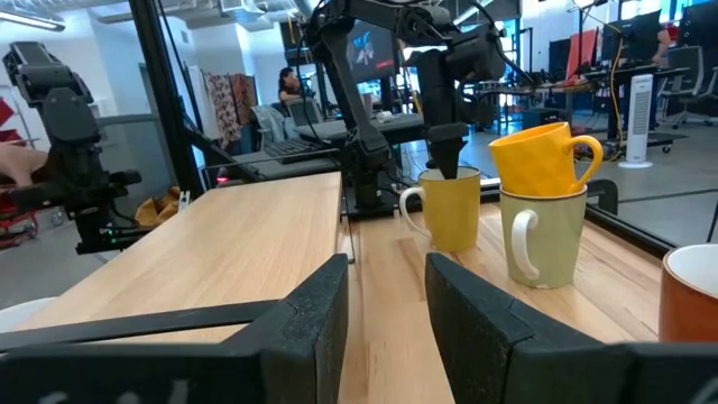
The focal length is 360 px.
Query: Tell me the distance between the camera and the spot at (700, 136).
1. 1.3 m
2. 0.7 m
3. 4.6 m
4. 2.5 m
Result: 3. 4.6 m
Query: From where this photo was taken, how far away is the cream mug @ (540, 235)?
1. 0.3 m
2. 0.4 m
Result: 2. 0.4 m
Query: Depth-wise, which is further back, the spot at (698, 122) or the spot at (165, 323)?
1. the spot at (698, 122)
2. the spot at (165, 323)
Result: 1. the spot at (698, 122)
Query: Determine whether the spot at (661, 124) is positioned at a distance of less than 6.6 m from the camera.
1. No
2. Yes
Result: 2. Yes
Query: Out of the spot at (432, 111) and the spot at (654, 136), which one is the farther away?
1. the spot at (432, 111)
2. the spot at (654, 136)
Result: 2. the spot at (654, 136)
